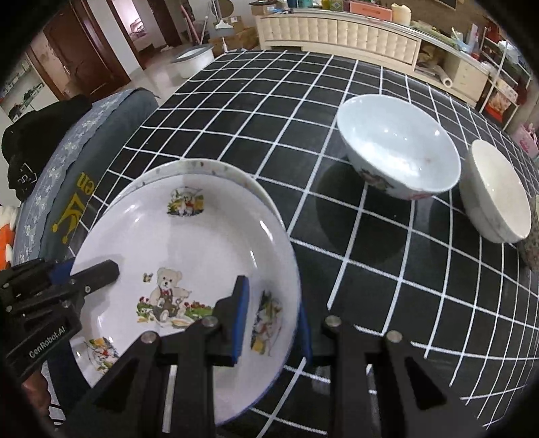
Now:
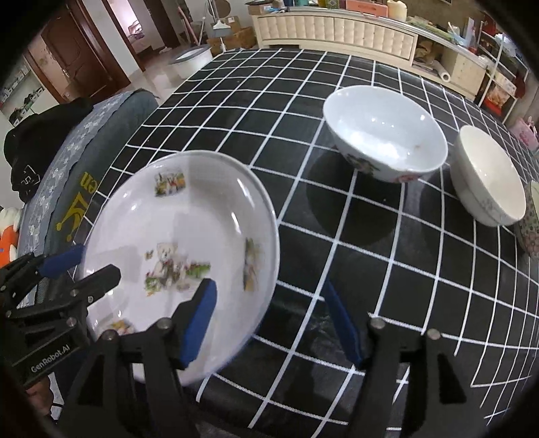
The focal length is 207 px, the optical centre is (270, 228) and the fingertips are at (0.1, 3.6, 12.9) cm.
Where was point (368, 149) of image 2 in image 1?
[381, 163]
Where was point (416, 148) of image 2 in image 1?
[427, 162]
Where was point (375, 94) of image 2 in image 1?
[388, 105]
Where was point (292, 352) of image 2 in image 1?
[299, 372]
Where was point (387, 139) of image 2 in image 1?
[398, 152]
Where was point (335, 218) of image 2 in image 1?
[345, 234]
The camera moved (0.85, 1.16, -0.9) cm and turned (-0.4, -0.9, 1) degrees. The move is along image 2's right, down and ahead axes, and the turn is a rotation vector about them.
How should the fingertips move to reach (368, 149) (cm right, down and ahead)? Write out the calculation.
In image 1: (381, 163)
Lens distortion: too large to triangulate
Estimated depth ≈ 17.3 cm
Right of the camera ≈ 9.4 cm
Down from the camera ≈ -7.7 cm
Offset = (right, down, depth) - fingertips = (9.4, -7.7, 17.3) - (0.1, 3.6, 12.9) = (9.3, -11.3, 4.4) cm
Would the fingertips close on that exact spot? no
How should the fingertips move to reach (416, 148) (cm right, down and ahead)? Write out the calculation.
In image 1: (427, 162)
Lens distortion: too large to triangulate
Estimated depth ≈ 15.3 cm
Right of the camera ≈ 14.2 cm
Down from the camera ≈ -7.8 cm
Offset = (right, down, depth) - fingertips = (14.2, -7.8, 15.3) - (0.1, 3.6, 12.9) = (14.1, -11.4, 2.4) cm
Would the fingertips close on that exact spot? no
